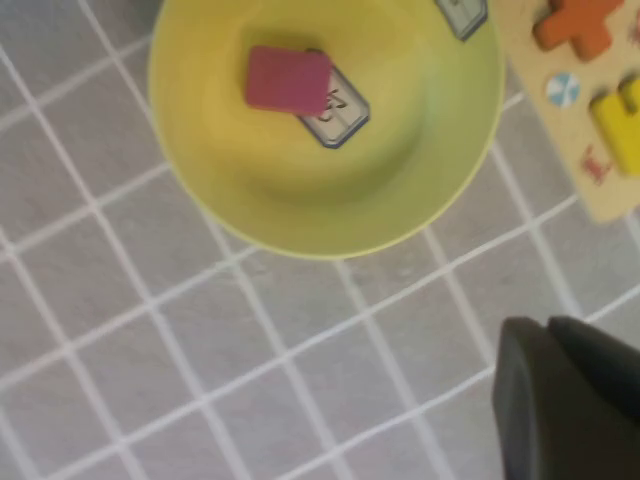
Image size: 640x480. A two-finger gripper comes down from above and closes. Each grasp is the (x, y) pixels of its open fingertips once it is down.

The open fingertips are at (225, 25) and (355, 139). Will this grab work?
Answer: No

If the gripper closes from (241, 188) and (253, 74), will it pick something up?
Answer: No

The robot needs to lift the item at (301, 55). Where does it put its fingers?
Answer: [[282, 141], [293, 25]]

